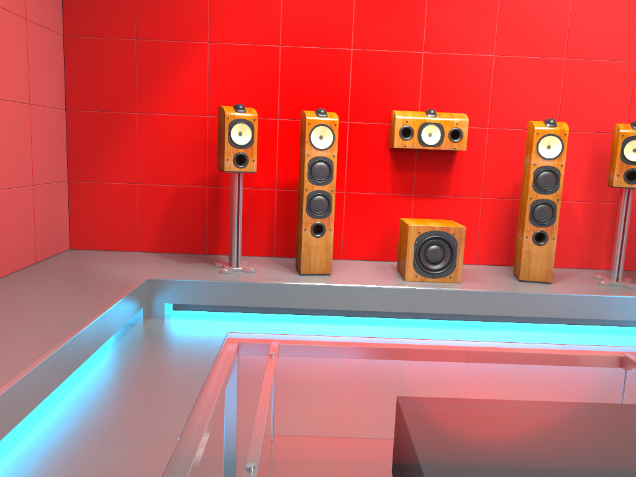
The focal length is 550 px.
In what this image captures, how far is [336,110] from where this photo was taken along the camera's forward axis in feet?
12.8

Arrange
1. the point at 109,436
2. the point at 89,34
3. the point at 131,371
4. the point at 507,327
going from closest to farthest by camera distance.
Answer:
the point at 109,436 < the point at 131,371 < the point at 507,327 < the point at 89,34

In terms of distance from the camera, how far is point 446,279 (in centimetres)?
348

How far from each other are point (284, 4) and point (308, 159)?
1.20 m

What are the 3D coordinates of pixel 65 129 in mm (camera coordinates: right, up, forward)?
(-1786, 771, 3896)

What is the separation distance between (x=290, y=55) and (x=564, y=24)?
1921mm

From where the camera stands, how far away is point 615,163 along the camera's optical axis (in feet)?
11.4

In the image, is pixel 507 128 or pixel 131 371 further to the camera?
pixel 507 128

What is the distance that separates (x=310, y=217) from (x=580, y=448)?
9.39 feet

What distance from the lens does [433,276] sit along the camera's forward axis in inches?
137

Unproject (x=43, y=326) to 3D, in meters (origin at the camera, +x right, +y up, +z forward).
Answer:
(-1.18, -0.38, 2.37)

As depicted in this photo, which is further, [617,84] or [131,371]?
[617,84]

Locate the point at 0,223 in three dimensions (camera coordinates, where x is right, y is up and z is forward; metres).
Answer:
(-1.80, 0.09, 3.13)

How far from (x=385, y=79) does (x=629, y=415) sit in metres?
3.38

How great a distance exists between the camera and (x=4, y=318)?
244 centimetres

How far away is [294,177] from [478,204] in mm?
1359

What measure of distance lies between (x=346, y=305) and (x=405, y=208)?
1.05 meters

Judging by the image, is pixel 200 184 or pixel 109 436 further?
pixel 200 184

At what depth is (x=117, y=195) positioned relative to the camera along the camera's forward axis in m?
3.98

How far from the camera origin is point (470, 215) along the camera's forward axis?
404 cm

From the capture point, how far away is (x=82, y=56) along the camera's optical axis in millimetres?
3828

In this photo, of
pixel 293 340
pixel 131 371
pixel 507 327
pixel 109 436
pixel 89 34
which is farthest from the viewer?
pixel 89 34

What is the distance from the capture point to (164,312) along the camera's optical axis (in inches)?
131
